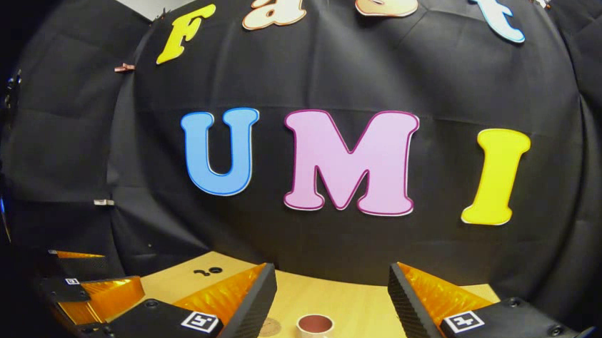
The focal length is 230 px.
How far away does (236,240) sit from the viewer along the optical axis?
0.81 meters

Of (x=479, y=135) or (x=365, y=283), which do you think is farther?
(x=365, y=283)

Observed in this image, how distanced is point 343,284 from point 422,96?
2.308ft

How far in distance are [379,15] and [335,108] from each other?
1.233 feet

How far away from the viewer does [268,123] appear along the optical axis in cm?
64.8

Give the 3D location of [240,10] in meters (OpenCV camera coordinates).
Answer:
(-0.261, -0.679, 0.650)

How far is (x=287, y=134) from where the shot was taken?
0.63m

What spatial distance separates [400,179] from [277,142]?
1.167ft

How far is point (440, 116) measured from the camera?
1.612 feet

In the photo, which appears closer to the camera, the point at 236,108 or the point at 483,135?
the point at 483,135

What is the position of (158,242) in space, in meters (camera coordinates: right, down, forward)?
(-0.680, 0.383, 0.872)

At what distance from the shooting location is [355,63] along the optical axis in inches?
22.00

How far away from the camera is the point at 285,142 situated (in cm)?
63.8

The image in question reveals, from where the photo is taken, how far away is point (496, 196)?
444 millimetres

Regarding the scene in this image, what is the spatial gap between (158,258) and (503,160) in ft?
4.63

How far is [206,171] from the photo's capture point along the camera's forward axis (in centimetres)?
73.9

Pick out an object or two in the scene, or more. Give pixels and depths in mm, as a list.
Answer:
- cup (316, 333): 344 mm
- coaster (268, 327): 444 mm
